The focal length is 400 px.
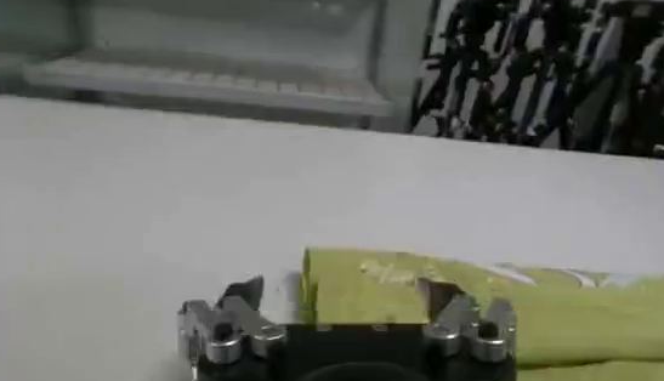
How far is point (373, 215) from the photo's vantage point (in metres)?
0.378

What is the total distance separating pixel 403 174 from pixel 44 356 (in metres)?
0.380

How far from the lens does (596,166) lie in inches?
24.15

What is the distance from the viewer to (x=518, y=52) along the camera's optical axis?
3.870 ft

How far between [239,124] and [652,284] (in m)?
0.474

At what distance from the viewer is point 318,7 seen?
1265 mm

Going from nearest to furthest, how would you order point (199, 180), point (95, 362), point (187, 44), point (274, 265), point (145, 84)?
point (95, 362) < point (274, 265) < point (199, 180) < point (145, 84) < point (187, 44)

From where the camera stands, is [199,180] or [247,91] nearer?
[199,180]

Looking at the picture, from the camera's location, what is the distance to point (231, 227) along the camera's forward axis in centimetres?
32.5

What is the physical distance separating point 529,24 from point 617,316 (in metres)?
1.111

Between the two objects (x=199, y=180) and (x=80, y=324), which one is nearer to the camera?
(x=80, y=324)

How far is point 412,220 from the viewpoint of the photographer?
0.381 m

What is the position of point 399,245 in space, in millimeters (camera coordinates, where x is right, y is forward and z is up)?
(56, 336, -46)

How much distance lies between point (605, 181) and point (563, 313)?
39.2cm

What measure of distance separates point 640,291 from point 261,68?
111.7cm

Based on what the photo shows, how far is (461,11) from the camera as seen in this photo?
119.0cm

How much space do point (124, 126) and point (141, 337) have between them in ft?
1.168

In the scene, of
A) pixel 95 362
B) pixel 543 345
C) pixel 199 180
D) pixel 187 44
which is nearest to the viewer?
pixel 95 362

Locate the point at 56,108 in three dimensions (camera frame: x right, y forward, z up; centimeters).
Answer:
(-36.4, 51.4, 10.8)

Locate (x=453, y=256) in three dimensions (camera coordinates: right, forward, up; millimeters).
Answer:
(99, 332, -54)

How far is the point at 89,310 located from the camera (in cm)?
22.8

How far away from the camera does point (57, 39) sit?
107.8 centimetres
